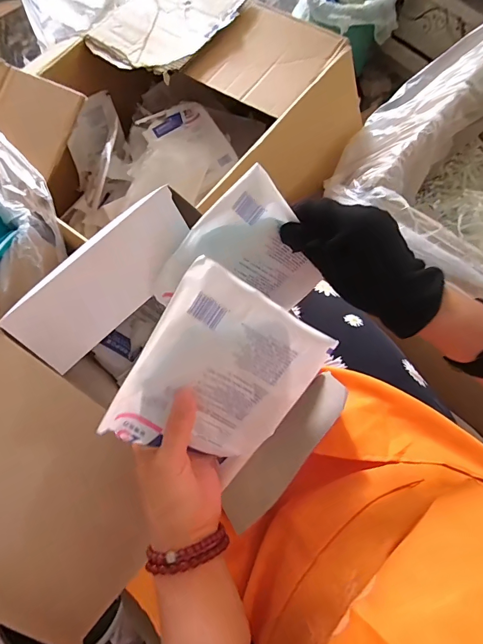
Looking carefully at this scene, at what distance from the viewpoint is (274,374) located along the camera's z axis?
0.285 metres

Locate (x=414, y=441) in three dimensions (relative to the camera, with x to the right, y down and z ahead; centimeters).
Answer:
(18.5, 12.8, 39.9)

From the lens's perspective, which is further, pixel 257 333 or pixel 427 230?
pixel 427 230

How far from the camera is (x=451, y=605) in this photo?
216 millimetres

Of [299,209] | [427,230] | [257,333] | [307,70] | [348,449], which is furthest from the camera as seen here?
[307,70]

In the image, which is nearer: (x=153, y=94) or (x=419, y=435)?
(x=419, y=435)

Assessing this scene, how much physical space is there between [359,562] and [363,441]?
0.391 ft

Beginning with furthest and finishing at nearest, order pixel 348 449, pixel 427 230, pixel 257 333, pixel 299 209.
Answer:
pixel 427 230 → pixel 348 449 → pixel 299 209 → pixel 257 333

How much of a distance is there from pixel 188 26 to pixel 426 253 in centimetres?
56.3

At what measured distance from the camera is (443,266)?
1.648 ft

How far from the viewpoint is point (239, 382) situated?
0.939 ft

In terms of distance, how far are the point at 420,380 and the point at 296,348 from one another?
0.876 feet

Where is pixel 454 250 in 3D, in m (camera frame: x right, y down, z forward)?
(0.284, -0.096, 0.498)

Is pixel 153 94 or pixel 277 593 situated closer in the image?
pixel 277 593

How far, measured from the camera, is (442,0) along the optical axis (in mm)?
1026

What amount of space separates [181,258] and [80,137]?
58.7 centimetres

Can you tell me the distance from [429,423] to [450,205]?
19.39 inches

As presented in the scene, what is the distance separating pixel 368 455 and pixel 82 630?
331 mm

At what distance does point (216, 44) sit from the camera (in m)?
0.641

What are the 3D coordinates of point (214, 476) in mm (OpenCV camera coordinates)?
(-24, 136, 330)

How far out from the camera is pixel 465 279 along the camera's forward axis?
19.39 inches

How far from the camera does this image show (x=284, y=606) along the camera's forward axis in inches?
12.64

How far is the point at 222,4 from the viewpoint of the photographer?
0.647 m
